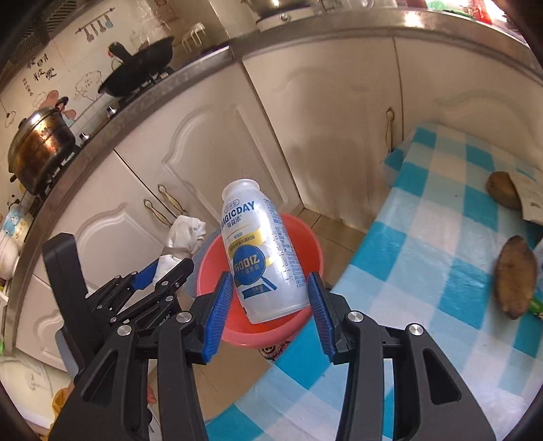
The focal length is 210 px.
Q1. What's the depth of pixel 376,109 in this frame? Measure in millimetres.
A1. 346 millimetres

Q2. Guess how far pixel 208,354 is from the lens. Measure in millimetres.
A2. 62 millimetres

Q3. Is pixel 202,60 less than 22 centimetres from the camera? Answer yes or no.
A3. no

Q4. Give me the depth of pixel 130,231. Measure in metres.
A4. 0.451 metres

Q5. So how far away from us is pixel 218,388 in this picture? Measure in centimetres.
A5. 62.9 centimetres

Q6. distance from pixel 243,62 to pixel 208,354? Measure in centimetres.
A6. 64.2 centimetres

